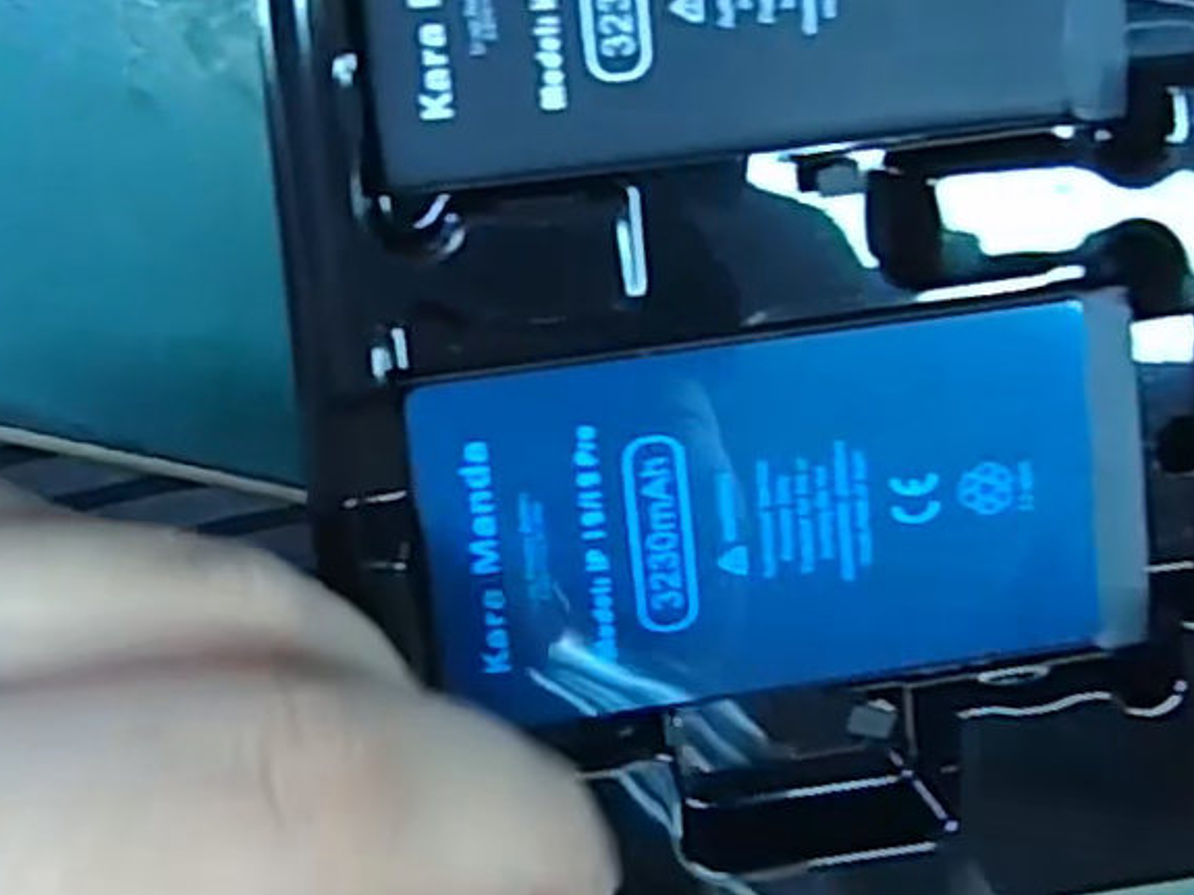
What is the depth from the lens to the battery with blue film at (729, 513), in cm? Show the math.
Opposite edges: (426, 564), (1143, 462)
Actual size across the line of sight ≈ 8.4 cm
Size in the image = √((1143 − 426)² + (564 − 462)²) = 724 px
Focal length ≈ 1260 px
Distance from the camera = focal length × actual size / size in the image = 1260 × 8.4 / 724 = 14.6 cm
